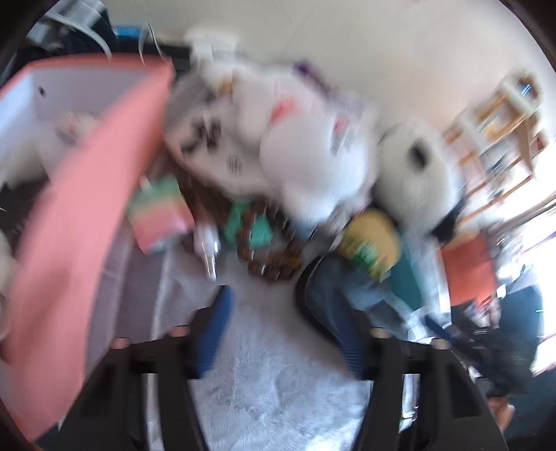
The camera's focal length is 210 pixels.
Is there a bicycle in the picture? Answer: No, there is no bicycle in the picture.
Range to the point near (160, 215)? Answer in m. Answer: 0.200 m
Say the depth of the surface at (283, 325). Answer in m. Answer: 0.233 m
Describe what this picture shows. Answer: A blurry wrist-camera view shows dark gripper fingers over a greyish surface, with a cluttered pile of white plush-looking toys and small colourful items beyond them.
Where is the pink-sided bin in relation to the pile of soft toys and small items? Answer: The pink-sided bin is to the left of the pile.
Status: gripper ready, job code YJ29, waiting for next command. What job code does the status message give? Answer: The job code is YJ29.
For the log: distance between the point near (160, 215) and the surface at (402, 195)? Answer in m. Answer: 0.344 m
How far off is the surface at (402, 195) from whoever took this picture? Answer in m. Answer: 0.303 m
